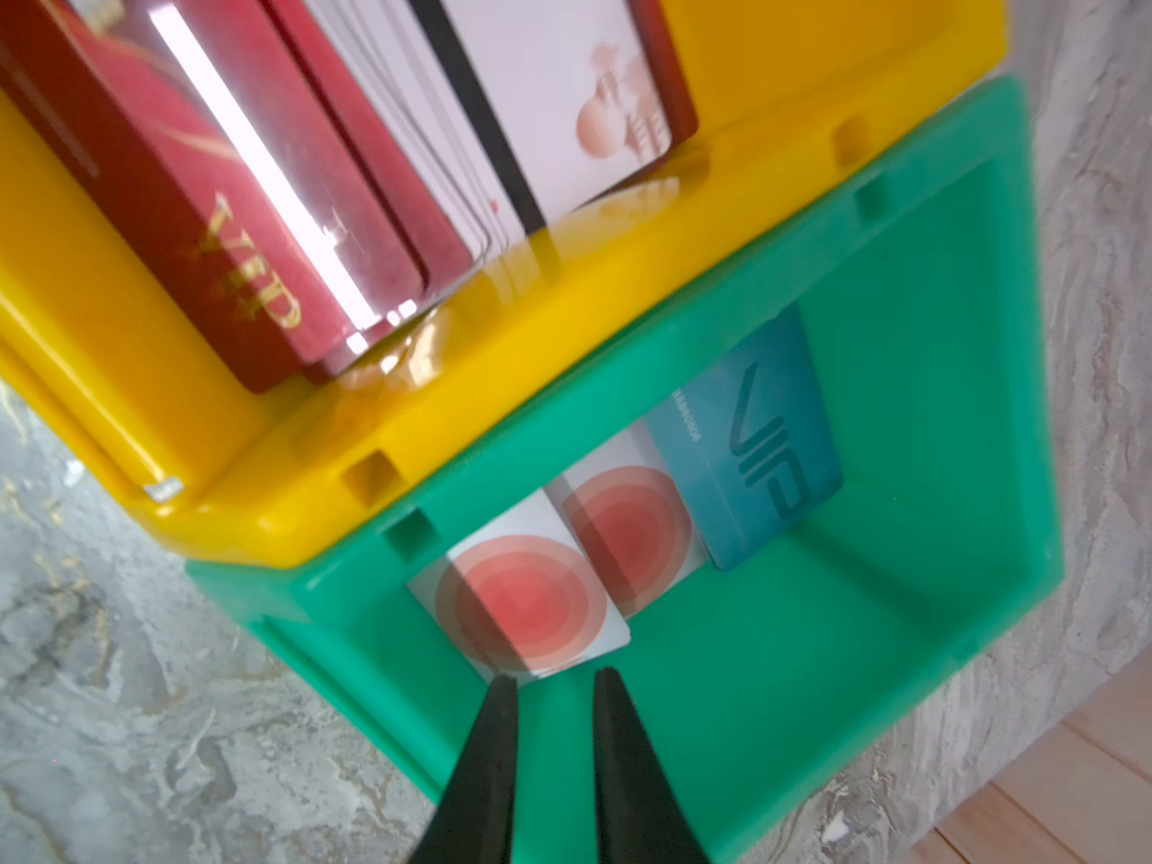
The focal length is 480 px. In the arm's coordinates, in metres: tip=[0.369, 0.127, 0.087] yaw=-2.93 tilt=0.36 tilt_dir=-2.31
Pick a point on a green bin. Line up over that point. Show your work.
Green bin: at (772, 664)
Spot straight below the gripper: (491, 554)
Offset right in the image ≈ 0.073 m
Offset up in the image ≈ -0.025 m
Image right, in the arm's axes = (cos(yaw), sin(yaw)) = (cos(-2.93), sin(-2.93)) = (-0.978, -0.210)
Image up, in the arm's axes = (-sin(yaw), cos(yaw)) = (0.210, -0.978)
Move = offset right * image right + offset up * image up = 0.073 * (-0.978, -0.210) + (-0.025) * (0.210, -0.978) = (-0.077, 0.009) m
Target = tip + move = (0.369, 0.127) + (-0.077, 0.009) = (0.292, 0.136) m
Length of the move = sqrt((-0.077)^2 + 0.009^2) = 0.078 m
Already lined up (within 0.02 m)? 0.078 >= 0.02, so no
